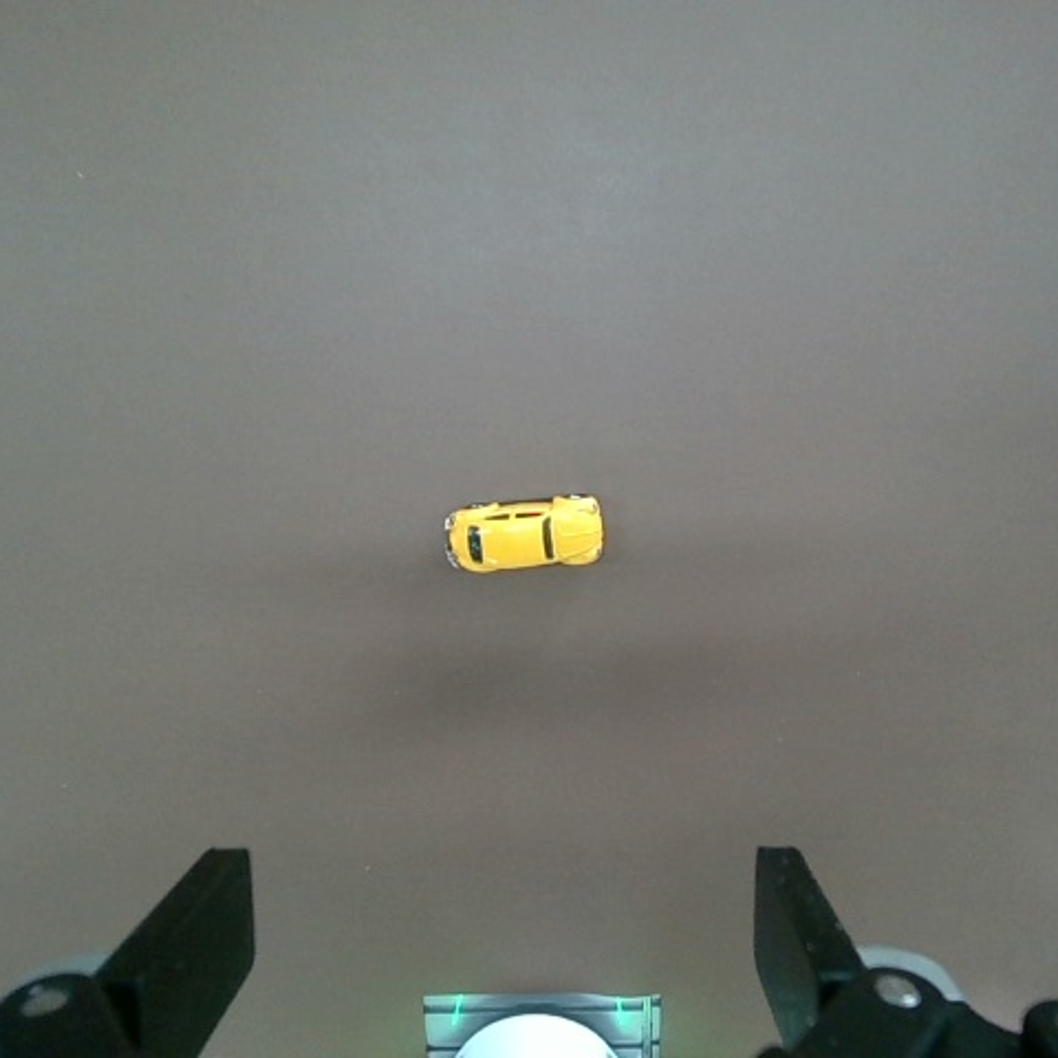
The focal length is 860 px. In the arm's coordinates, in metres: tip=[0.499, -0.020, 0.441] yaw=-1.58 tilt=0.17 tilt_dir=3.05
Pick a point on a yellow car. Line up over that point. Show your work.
Yellow car: pixel (521, 534)
Where the gripper would land: (553, 462)
Error right in the image ~ -0.022 m
Error up in the image ~ -0.042 m
Image right, in the arm's axes = (cos(yaw), sin(yaw)) = (cos(-1.58), sin(-1.58)) = (-0.009, -1.000)
Image up, in the arm's axes = (-sin(yaw), cos(yaw)) = (1.000, -0.009)
Move = error right * image right + error up * image up = -0.022 * (-0.009, -1.000) + (-0.042) * (1.000, -0.009) = (-0.042, 0.022) m
Target = tip + move = (0.499, -0.020) + (-0.042, 0.022) = (0.457, 0.002) m
Length of the move = sqrt((-0.042)**2 + 0.022**2) = 0.047 m
Lined up before the move (within 0.02 m)? 0.047 >= 0.02, so no
